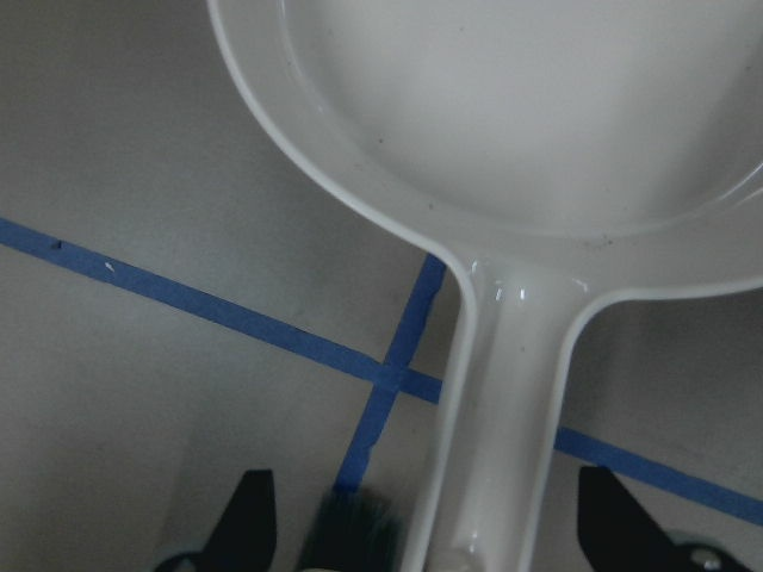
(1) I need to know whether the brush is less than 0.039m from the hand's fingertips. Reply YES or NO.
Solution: NO
